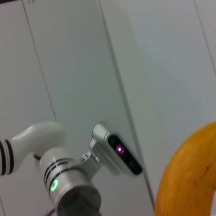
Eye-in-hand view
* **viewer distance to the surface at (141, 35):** 3ft.
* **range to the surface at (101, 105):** 4ft.
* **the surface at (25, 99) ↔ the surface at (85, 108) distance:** 1ft.
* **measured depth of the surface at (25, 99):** 4ft.
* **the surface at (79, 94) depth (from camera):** 4ft.
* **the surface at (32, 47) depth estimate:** 4ft.
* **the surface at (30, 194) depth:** 5ft.
